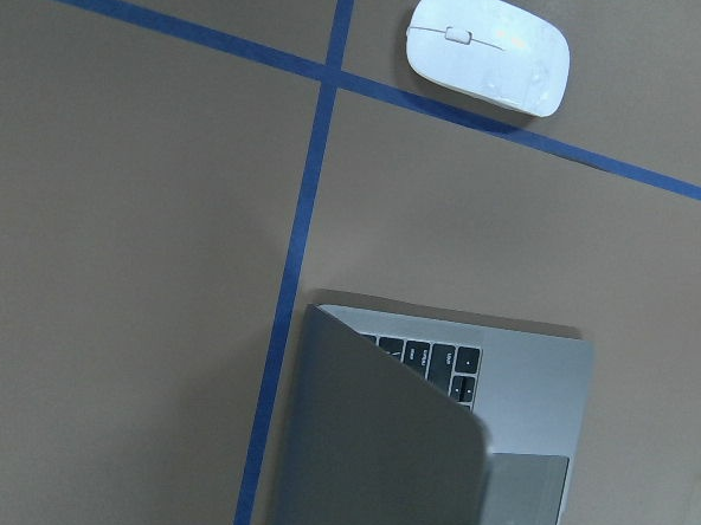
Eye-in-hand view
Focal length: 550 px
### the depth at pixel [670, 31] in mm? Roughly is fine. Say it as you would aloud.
Three hundred ninety-one millimetres

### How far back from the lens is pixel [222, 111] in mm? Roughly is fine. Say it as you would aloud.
Three hundred eight millimetres

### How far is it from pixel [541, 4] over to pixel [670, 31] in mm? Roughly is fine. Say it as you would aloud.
One hundred ten millimetres

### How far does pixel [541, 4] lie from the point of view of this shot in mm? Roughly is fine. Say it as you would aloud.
Three hundred fifty-seven millimetres

